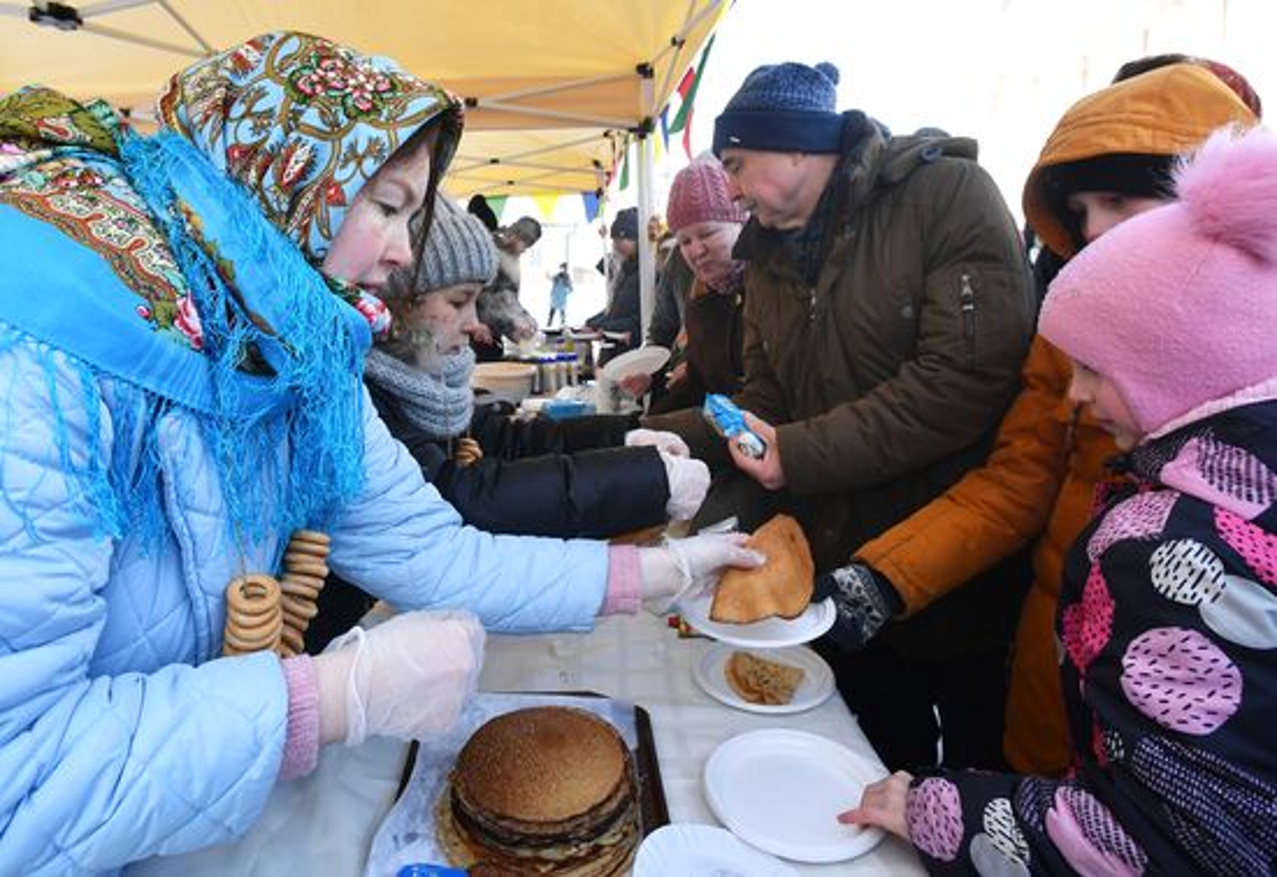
does the white latex glove located at (x=400, y=676) sit further than 80 inches away from the lens
(yes/no) Answer: no
How far apart are the white latex glove located at (x=400, y=676) and the pink knit cuff located at (x=300, y=718) in real space, point to point? Answer: ~4.2 inches
Depth reading at the pink knit cuff located at (x=300, y=718)? Answer: ~31.2 inches
How far away from the viewer does the surface at (x=358, y=706) sit? Answer: ~32.9 inches
Could you estimate how far the surface at (x=1206, y=523) is from the camera? Answer: ~31.3 inches
